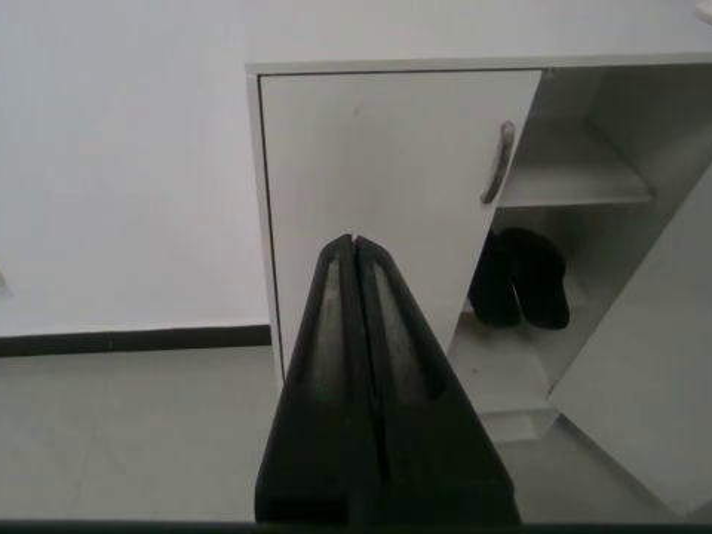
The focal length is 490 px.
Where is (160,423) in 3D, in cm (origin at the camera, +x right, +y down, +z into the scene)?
(-39.7, 31.8, 95.4)

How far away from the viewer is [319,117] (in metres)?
0.420

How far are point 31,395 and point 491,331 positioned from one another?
967 mm

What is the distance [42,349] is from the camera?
1.014 m

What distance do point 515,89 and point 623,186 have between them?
0.311 m

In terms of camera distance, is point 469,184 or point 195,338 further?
point 195,338

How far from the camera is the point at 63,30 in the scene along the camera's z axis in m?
0.602

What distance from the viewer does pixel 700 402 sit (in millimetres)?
676

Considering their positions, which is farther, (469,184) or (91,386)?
(91,386)

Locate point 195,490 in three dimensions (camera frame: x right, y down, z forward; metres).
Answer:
(-0.300, 0.415, 0.876)

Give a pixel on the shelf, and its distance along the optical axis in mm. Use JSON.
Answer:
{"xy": [577, 169], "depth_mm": 682}

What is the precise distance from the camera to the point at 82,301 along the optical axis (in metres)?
0.937

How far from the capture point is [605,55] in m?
0.429

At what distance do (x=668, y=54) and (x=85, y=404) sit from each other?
108.9 centimetres

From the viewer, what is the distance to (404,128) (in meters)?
0.445

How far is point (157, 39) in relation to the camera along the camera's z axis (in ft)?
2.055

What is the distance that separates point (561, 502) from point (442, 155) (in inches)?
30.36

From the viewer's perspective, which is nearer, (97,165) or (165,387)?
(97,165)
